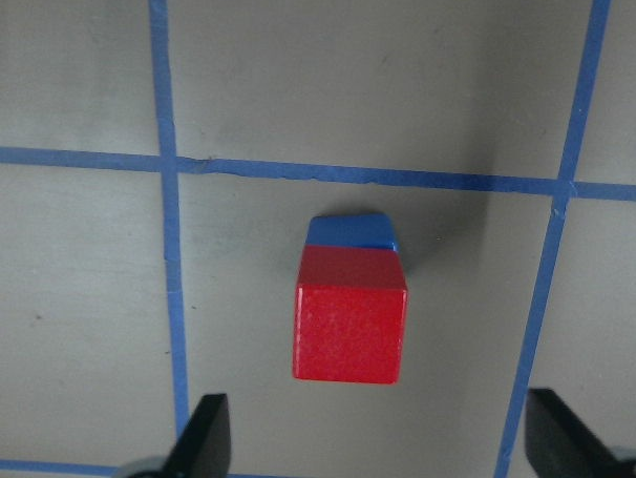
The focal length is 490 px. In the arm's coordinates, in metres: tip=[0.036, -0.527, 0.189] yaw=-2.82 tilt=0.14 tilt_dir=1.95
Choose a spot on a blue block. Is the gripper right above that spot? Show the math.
Blue block: at (364, 231)
Where the gripper would land: (362, 313)
Offset right in the image ≈ 0.006 m
Offset up in the image ≈ 0.018 m
Image right, in the arm's axes = (cos(yaw), sin(yaw)) = (cos(-2.82), sin(-2.82)) = (-0.949, -0.316)
Image up, in the arm's axes = (-sin(yaw), cos(yaw)) = (0.316, -0.949)
Move = offset right × image right + offset up × image up = 0.006 × (-0.949, -0.316) + 0.018 × (0.316, -0.949) = (0.000, -0.019) m
Goal = tip + move = (0.036, -0.527) + (0.000, -0.019) = (0.036, -0.546) m
Length of the move = √(0.000² + (-0.019)²) = 0.019 m
Lined up (within 0.02 m)? 0.019 < 0.02, so yes
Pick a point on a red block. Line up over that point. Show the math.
Red block: at (351, 289)
Where the gripper would land: (362, 313)
Offset right in the image ≈ -0.004 m
Offset up in the image ≈ 0.012 m
Image right, in the arm's axes = (cos(yaw), sin(yaw)) = (cos(-2.82), sin(-2.82)) = (-0.949, -0.316)
Image up, in the arm's axes = (-sin(yaw), cos(yaw)) = (0.316, -0.949)
Move = offset right × image right + offset up × image up = -0.004 × (-0.949, -0.316) + 0.012 × (0.316, -0.949) = (0.008, -0.010) m
Goal = tip + move = (0.036, -0.527) + (0.008, -0.010) = (0.044, -0.537) m
Length of the move = √(0.008² + (-0.010)²) = 0.013 m
Lined up already (within 0.02 m)? 0.013 < 0.02, so yes
